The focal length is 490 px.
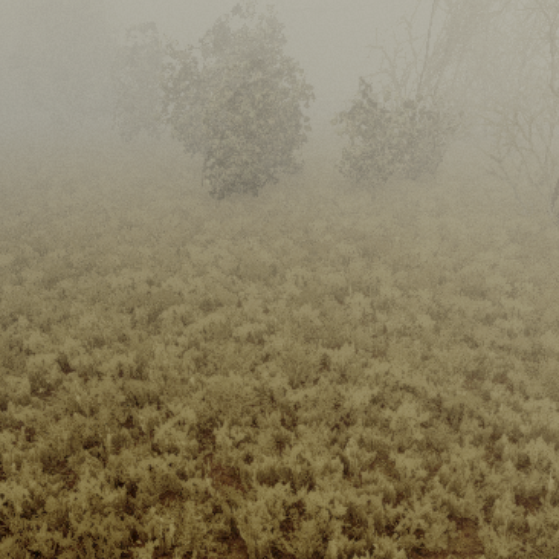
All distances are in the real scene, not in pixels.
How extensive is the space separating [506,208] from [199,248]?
10277mm

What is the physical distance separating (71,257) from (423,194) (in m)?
12.2

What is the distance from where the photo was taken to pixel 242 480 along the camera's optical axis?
569 cm

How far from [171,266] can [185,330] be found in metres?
3.67

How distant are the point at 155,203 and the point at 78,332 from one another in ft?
31.5

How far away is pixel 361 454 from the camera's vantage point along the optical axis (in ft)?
21.4

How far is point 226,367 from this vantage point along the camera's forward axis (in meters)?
8.03

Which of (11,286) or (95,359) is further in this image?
(11,286)

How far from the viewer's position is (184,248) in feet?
44.9

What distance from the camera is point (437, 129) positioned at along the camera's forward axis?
20.9m

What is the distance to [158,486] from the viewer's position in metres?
5.82

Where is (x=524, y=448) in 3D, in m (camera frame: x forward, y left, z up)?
(6.81, -3.17, -2.24)

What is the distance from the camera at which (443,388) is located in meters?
7.70

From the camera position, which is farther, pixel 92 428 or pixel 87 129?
pixel 87 129

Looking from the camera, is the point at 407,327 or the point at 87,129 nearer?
the point at 407,327

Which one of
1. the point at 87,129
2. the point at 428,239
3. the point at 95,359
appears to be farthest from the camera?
the point at 87,129

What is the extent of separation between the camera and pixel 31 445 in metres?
6.46

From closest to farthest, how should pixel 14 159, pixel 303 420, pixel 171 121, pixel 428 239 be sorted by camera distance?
pixel 303 420 < pixel 428 239 < pixel 171 121 < pixel 14 159

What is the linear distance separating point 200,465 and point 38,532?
210 cm

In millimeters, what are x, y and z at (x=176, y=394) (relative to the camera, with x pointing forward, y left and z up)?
(7481, 1651, -1830)

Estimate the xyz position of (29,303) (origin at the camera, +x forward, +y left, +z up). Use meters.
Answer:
(10.26, 5.60, -0.53)

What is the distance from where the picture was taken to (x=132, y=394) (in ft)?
24.9

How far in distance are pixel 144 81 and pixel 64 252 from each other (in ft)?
77.2
